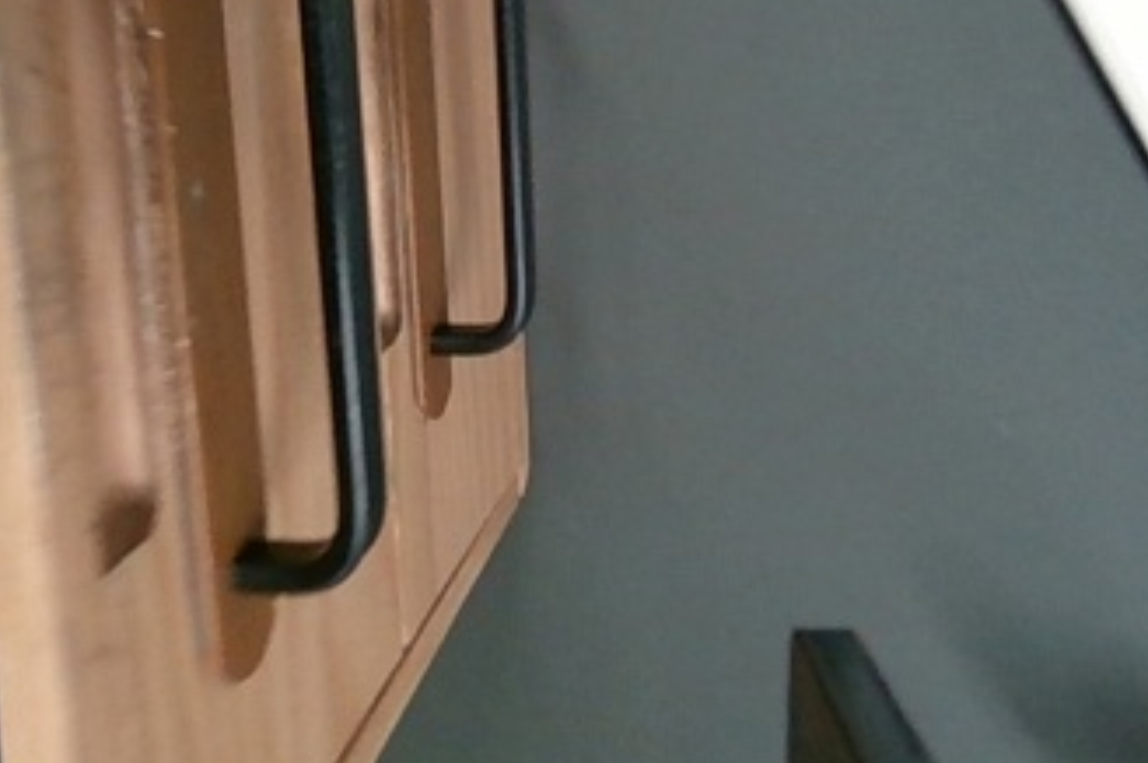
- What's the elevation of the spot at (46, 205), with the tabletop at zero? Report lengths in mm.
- Its height is 343 mm.
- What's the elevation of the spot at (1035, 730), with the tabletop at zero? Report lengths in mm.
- Its height is 0 mm.
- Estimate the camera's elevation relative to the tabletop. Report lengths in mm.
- The camera is at 516 mm.
